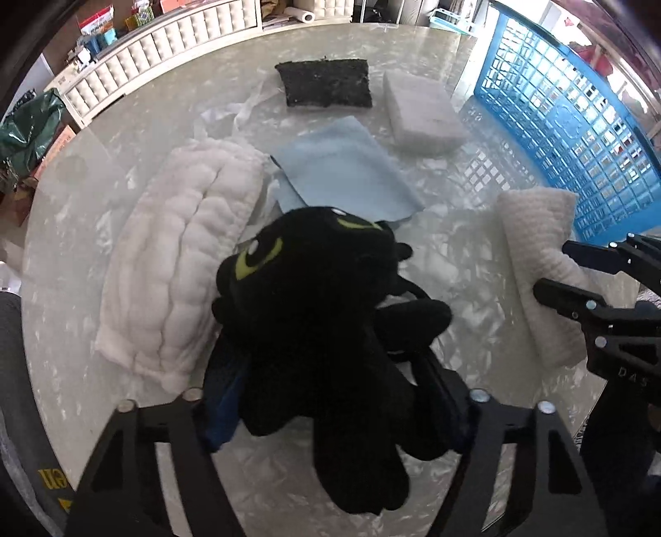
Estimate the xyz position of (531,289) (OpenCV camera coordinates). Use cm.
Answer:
(11.3, 0.7, 11.3)

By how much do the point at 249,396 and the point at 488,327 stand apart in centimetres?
11.4

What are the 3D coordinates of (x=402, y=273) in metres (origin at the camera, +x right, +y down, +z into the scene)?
(0.032, -0.002, 0.115)

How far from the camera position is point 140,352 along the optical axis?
9.7 centimetres

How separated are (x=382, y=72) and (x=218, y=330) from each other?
0.783 ft

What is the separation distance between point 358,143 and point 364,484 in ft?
0.540

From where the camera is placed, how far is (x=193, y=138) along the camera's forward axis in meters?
0.136

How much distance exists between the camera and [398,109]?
141mm

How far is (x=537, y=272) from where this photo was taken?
0.110 m

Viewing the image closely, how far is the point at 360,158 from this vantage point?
13.2 centimetres

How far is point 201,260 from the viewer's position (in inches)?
4.41

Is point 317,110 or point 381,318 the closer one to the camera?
point 381,318

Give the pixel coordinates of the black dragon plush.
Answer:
[318,314]

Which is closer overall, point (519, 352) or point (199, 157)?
point (519, 352)

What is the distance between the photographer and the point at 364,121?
14.3cm

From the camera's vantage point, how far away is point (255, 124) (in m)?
0.140

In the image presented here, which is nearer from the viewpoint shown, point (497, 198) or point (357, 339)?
point (357, 339)

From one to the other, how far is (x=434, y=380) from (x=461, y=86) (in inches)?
10.37
